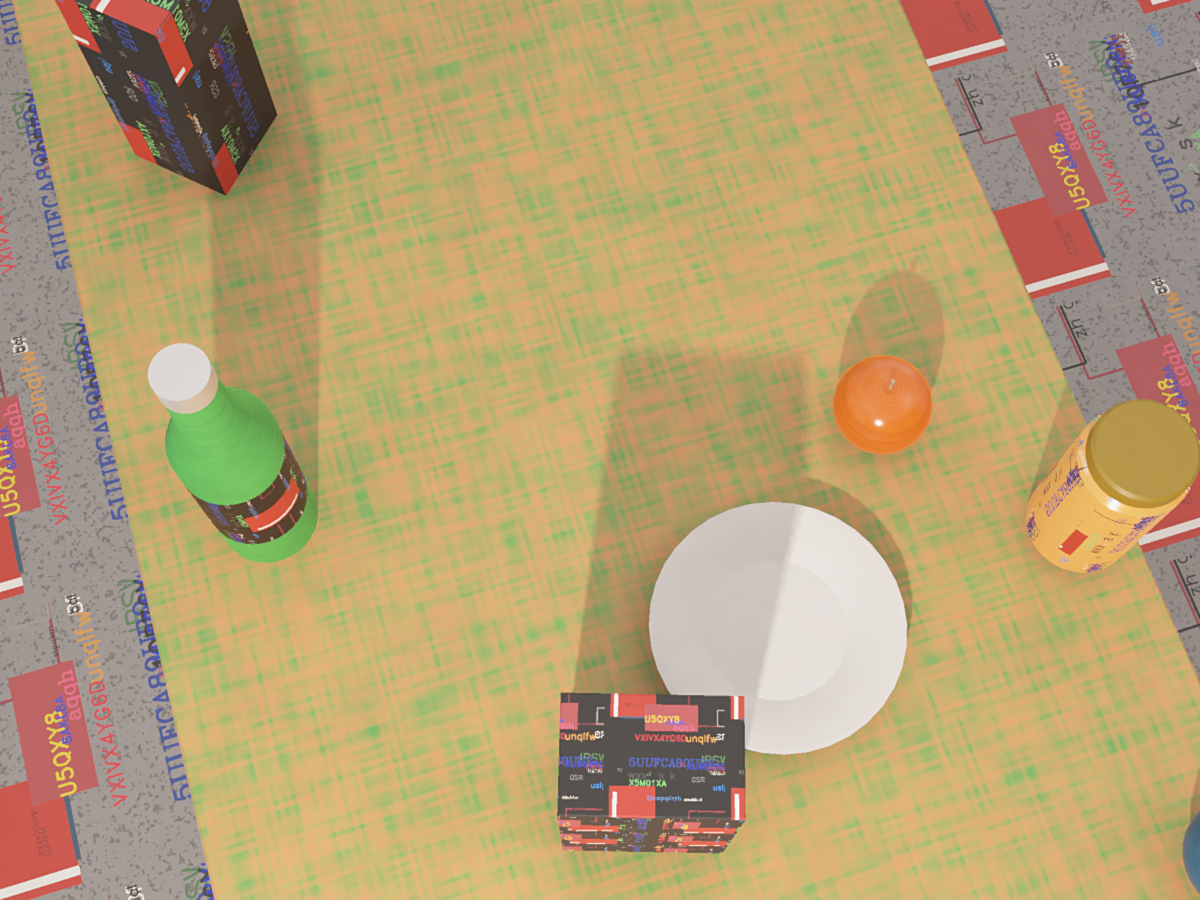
Is distance camera to the plate at [781, 623] smaller than 55 centimetres? Return JSON.
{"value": false}
Not the pixel distance, the real one: how far is the surface at [518, 884] from the bottle at [232, 458] (cm)? Round it. Return JSON.
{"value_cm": 29}
Out of the surface at [842, 699] and the box at [650, 772], which is closer in? Return JSON.
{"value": "box at [650, 772]"}
